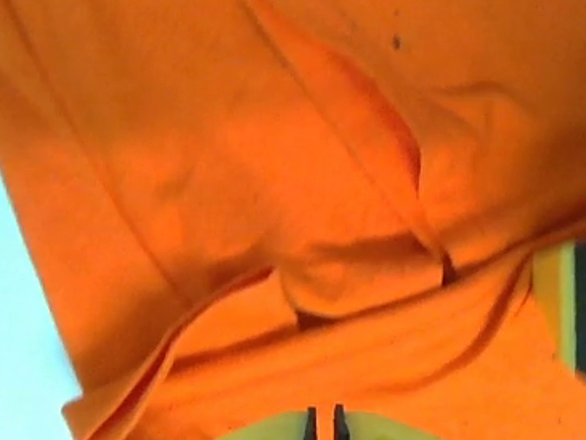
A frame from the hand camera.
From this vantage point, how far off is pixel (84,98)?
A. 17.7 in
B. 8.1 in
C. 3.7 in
B.
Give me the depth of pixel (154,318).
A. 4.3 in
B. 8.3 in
B.
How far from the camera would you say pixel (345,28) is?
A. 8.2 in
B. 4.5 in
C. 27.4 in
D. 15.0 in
A.
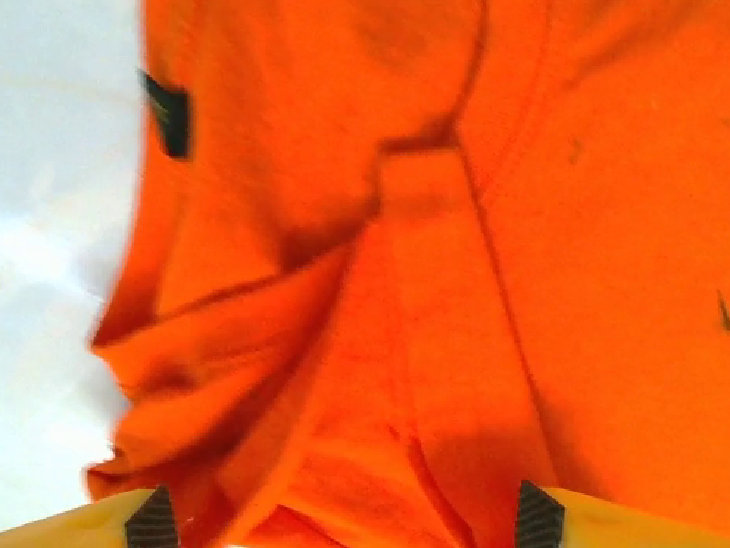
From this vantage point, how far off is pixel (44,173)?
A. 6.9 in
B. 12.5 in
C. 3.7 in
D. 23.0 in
A.
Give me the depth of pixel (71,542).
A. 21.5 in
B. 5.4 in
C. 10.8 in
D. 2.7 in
D.
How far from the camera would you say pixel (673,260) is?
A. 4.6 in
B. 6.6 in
B.
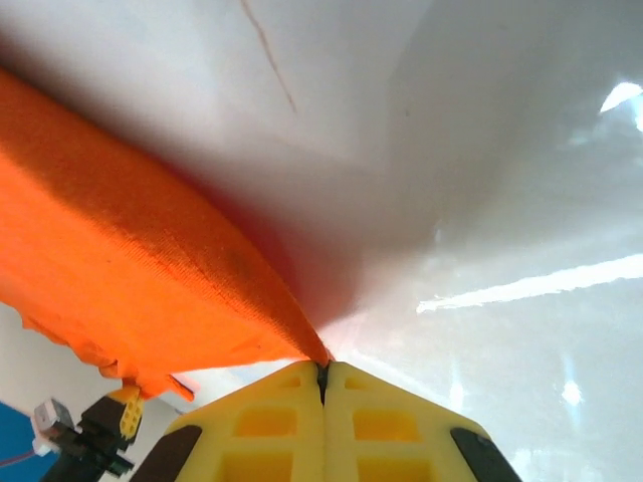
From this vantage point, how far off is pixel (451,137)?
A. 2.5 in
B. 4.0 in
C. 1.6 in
A.
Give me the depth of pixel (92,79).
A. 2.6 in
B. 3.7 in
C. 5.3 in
B.
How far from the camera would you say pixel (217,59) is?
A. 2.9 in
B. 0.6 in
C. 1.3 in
A.
